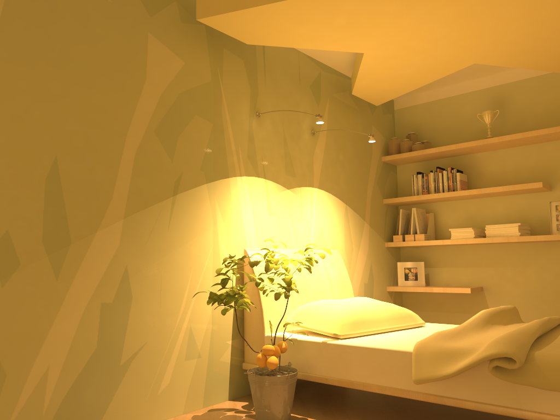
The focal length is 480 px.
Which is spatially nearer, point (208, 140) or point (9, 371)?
point (9, 371)

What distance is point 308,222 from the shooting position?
358 cm

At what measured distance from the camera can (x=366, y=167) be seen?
170 inches

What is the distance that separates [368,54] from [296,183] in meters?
1.01

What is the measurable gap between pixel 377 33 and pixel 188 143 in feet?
4.27

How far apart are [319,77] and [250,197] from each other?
1.31 metres

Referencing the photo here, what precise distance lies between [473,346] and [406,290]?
2.19 meters

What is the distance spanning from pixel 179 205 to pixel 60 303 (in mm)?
815

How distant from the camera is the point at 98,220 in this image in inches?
91.3

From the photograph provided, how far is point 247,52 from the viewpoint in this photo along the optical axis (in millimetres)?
3232

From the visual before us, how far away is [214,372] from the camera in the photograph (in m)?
2.78

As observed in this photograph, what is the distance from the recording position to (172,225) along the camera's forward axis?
2.65m

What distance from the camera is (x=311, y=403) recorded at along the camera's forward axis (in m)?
2.76

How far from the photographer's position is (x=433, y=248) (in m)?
4.46

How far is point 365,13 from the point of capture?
2.66 metres

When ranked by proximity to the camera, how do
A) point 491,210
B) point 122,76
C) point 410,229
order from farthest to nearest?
point 410,229 > point 491,210 > point 122,76

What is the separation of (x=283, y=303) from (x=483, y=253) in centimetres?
209

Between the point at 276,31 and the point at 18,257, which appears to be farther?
the point at 276,31

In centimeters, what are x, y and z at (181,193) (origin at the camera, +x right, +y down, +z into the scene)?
(-55, -9, 271)

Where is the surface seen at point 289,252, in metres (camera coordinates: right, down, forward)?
(0.06, 0.29, 3.28)

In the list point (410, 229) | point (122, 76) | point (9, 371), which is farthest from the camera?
point (410, 229)

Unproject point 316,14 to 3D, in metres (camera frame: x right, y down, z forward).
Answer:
(0.20, -1.08, 2.67)

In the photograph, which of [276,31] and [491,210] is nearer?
[276,31]
